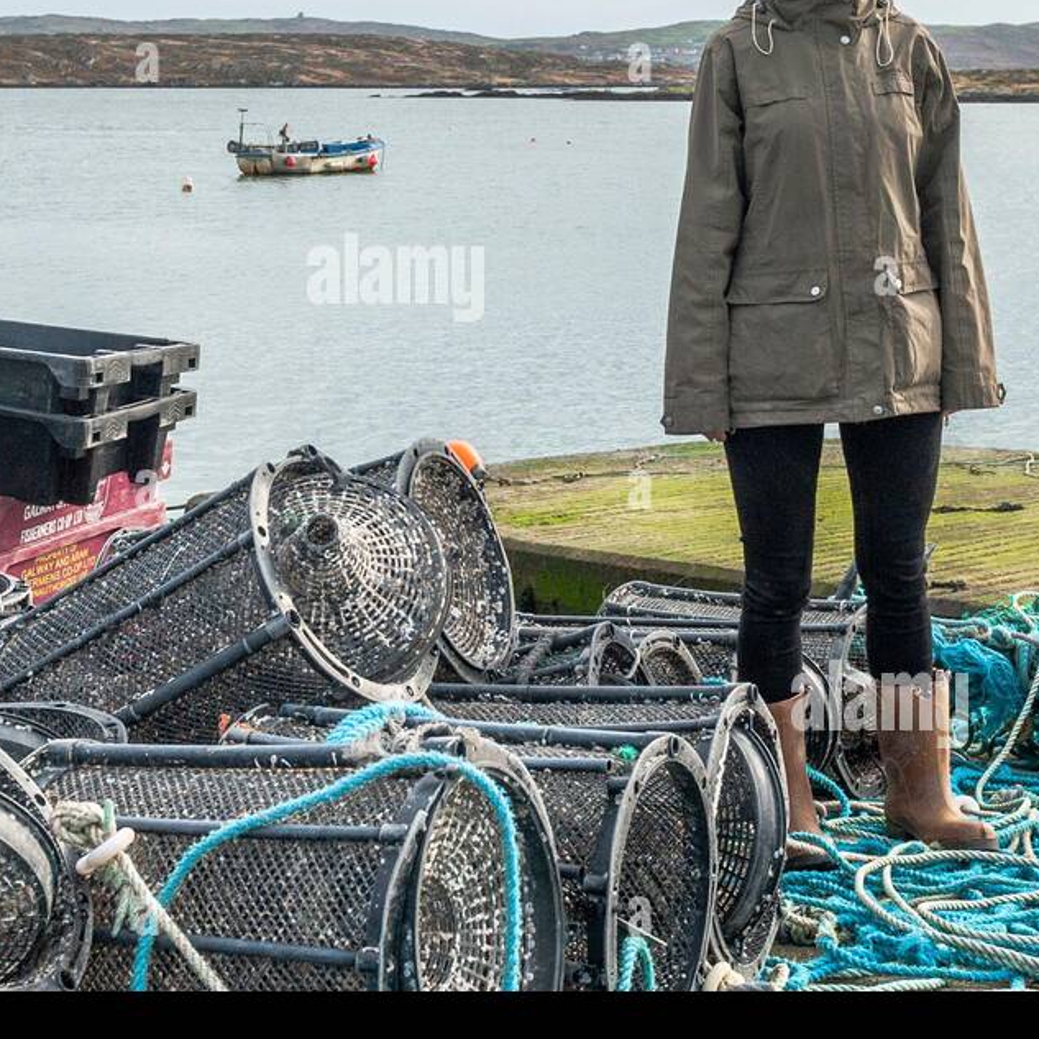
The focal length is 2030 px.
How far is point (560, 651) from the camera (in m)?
4.824
